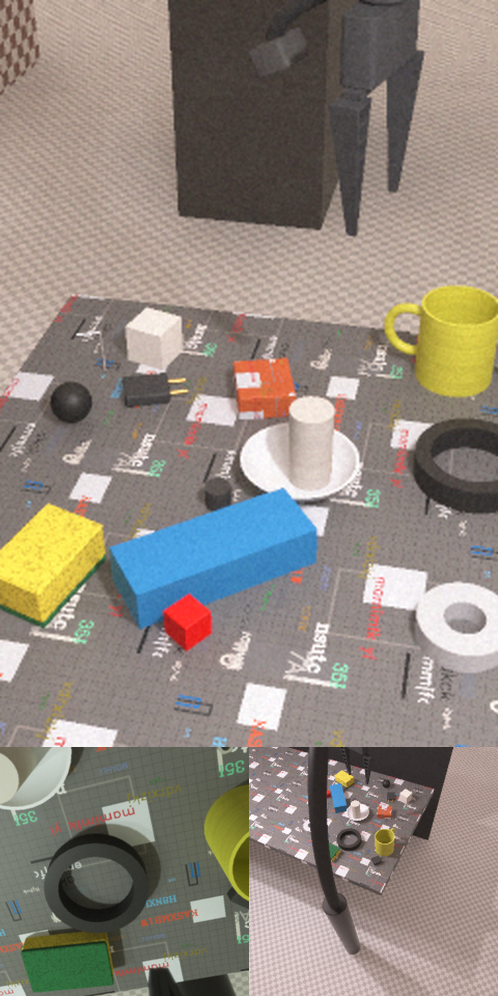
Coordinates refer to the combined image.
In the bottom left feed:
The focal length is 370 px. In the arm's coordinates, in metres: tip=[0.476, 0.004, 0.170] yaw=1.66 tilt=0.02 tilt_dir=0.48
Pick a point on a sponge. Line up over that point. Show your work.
Sponge: at (68, 961)
Spot straight below the gripper: (80, 780)
Offset right in the image ≈ -0.015 m
Offset up in the image ≈ -0.193 m
Image right, in the arm's axes = (cos(yaw), sin(yaw)) = (cos(1.66), sin(1.66)) = (-0.089, 0.996)
Image up, in the arm's axes = (-sin(yaw), cos(yaw)) = (-0.996, -0.089)
Move = offset right * image right + offset up * image up = -0.015 * (-0.089, 0.996) + (-0.193) * (-0.996, -0.089) = (0.194, 0.002) m
Target = tip + move = (0.476, 0.004) + (0.194, 0.002) = (0.670, 0.006) m
Length of the move = sqrt(0.194^2 + 0.002^2) = 0.194 m
Lined up already (within 0.02 m)? 0.194 >= 0.02, so no
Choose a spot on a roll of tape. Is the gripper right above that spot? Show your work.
Roll of tape: at (94, 916)
Spot straight below the gripper: (80, 780)
Offset right in the image ≈ 0.013 m
Offset up in the image ≈ -0.142 m
Image right, in the arm's axes = (cos(yaw), sin(yaw)) = (cos(1.66), sin(1.66)) = (-0.089, 0.996)
Image up, in the arm's axes = (-sin(yaw), cos(yaw)) = (-0.996, -0.089)
Move = offset right * image right + offset up * image up = 0.013 * (-0.089, 0.996) + (-0.142) * (-0.996, -0.089) = (0.140, 0.026) m
Target = tip + move = (0.476, 0.004) + (0.140, 0.026) = (0.616, 0.030) m
Length of the move = sqrt(0.140^2 + 0.026^2) = 0.142 m
Lined up (within 0.02 m)? 0.142 >= 0.02, so no
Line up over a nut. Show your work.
Nut: at (228, 748)
Spot straight below the gripper: (80, 780)
Offset right in the image ≈ 0.128 m
Offset up in the image ≈ 0.032 m
Image right, in the arm's axes = (cos(yaw), sin(yaw)) = (cos(1.66), sin(1.66)) = (-0.089, 0.996)
Image up, in the arm's axes = (-sin(yaw), cos(yaw)) = (-0.996, -0.089)
Move = offset right * image right + offset up * image up = 0.128 * (-0.089, 0.996) + 0.032 * (-0.996, -0.089) = (-0.043, 0.125) m
Target = tip + move = (0.476, 0.004) + (-0.043, 0.125) = (0.433, 0.129) m
Length of the move = sqrt((-0.043)^2 + 0.125^2) = 0.132 m
Lined up already (within 0.02 m)? 0.132 >= 0.02, so no
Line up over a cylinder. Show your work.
Cylinder: at (0, 769)
Spot straight below the gripper: (80, 780)
Offset right in the image ≈ -0.051 m
Offset up in the image ≈ 0.029 m
Image right, in the arm's axes = (cos(yaw), sin(yaw)) = (cos(1.66), sin(1.66)) = (-0.089, 0.996)
Image up, in the arm's axes = (-sin(yaw), cos(yaw)) = (-0.996, -0.089)
Move = offset right * image right + offset up * image up = -0.051 * (-0.089, 0.996) + 0.029 * (-0.996, -0.089) = (-0.024, -0.053) m
Target = tip + move = (0.476, 0.004) + (-0.024, -0.053) = (0.452, -0.049) m
Length of the move = sqrt((-0.024)^2 + (-0.053)^2) = 0.058 m
Lined up already (within 0.02 m)? 0.058 >= 0.02, so no
